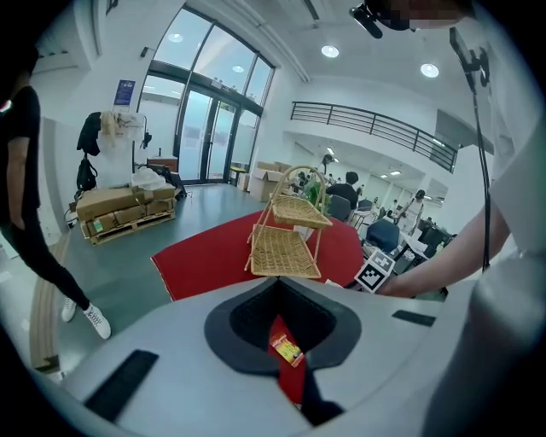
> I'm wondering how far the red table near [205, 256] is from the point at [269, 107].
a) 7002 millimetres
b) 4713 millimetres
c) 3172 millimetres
b
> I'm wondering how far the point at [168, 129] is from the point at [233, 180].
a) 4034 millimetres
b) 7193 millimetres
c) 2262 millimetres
c
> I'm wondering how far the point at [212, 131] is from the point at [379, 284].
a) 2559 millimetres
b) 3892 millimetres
b
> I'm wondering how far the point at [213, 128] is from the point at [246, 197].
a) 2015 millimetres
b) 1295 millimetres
a
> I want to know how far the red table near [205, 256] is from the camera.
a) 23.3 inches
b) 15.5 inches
b
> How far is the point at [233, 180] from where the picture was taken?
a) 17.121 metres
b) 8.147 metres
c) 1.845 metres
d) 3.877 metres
d
